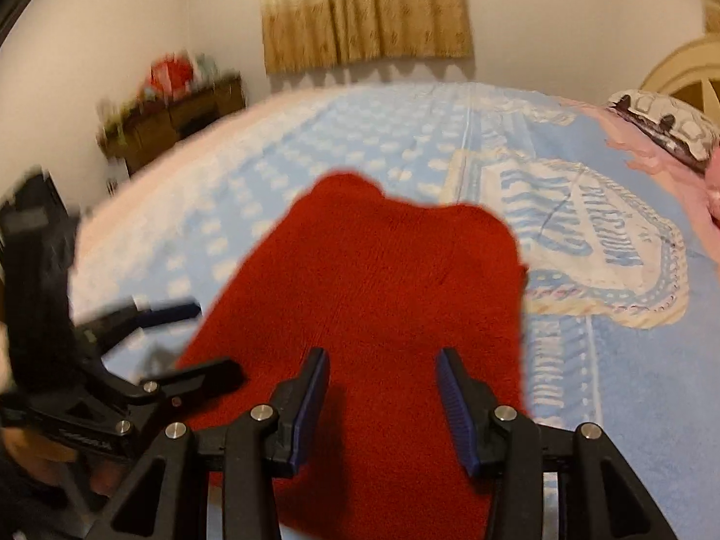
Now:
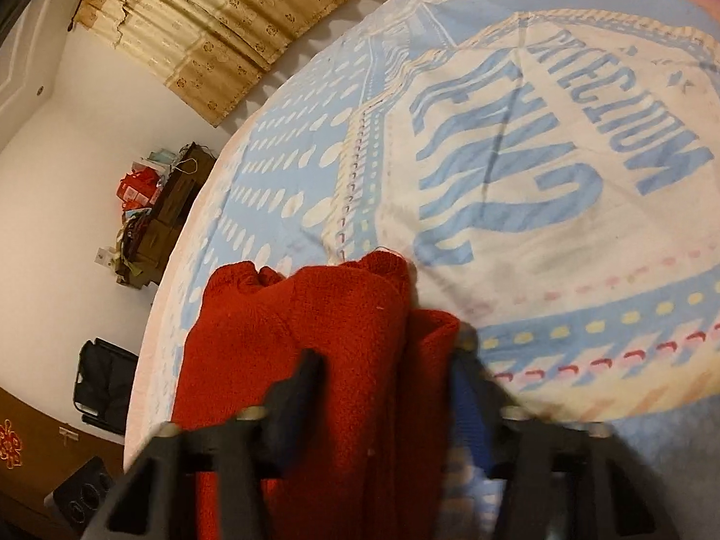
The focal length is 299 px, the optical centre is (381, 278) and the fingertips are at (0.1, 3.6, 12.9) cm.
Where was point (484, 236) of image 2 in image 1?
[537, 245]
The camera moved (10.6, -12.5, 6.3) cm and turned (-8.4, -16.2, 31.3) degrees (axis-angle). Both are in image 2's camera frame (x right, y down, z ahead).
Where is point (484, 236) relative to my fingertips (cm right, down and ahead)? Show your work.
Match in image 1: (537, 245)
Lens distortion: too large to triangulate
Depth ≈ 11.6 cm
Right of the camera ≈ 4.2 cm
Down from the camera ≈ -1.7 cm
Offset = (right, down, depth) - fingertips = (4.2, -1.7, 11.6) - (0.1, 3.6, 12.9) = (4.1, -5.3, -1.3) cm
Between the fingers? no
